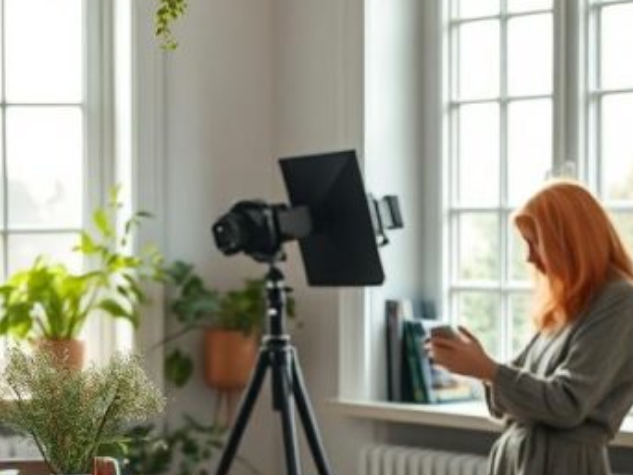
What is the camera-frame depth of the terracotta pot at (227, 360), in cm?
546.5
